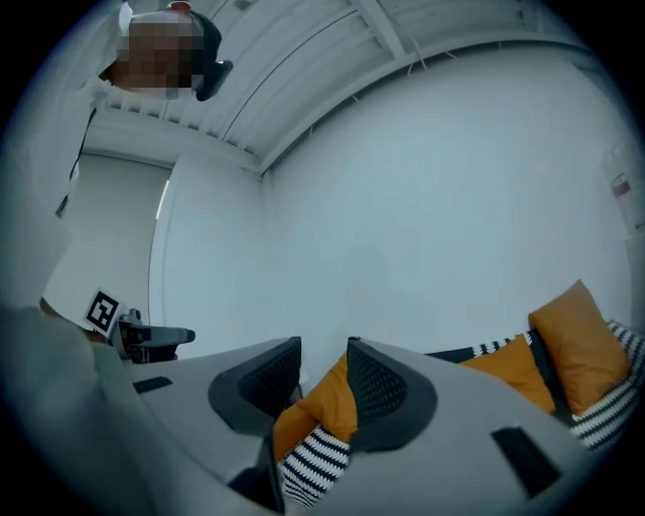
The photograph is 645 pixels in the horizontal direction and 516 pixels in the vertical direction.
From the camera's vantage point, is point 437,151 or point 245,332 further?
point 245,332

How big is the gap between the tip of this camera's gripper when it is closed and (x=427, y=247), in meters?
0.852

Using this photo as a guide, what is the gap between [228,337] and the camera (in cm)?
98.2

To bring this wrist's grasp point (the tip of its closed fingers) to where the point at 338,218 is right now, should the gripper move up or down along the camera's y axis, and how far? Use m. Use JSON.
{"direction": "up", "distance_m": 0.372}

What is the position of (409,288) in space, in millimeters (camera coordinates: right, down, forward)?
(476, 152, 764)

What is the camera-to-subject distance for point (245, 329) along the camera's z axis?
3.641 ft

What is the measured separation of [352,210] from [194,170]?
58.16 inches

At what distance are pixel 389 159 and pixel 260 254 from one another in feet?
4.474

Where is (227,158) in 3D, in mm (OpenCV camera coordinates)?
(-1038, -1113, 1310)

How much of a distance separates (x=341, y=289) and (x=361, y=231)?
417 mm

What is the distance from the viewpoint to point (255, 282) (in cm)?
131.6

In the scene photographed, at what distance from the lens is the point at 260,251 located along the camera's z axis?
145.2 cm

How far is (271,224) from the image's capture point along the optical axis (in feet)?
5.007

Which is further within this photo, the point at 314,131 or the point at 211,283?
the point at 314,131

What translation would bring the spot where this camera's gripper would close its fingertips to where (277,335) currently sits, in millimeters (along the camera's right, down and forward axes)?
(-420, 645, 1219)

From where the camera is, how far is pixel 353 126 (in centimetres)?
108.6

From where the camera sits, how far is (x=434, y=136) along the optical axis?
2.249 ft

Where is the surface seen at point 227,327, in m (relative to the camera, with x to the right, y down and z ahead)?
(-0.733, 0.505, 1.003)

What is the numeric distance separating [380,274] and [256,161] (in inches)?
74.58

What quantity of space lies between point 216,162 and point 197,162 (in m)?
0.211

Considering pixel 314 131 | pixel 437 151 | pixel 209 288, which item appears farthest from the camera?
pixel 314 131

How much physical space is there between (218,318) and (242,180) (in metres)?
1.420

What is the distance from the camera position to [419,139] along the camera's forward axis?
0.751 meters

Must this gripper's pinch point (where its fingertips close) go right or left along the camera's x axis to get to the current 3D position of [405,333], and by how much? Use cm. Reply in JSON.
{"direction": "right", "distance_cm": 46.6}

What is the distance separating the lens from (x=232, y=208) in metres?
1.306

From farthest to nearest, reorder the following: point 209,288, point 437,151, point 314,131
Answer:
point 314,131, point 209,288, point 437,151
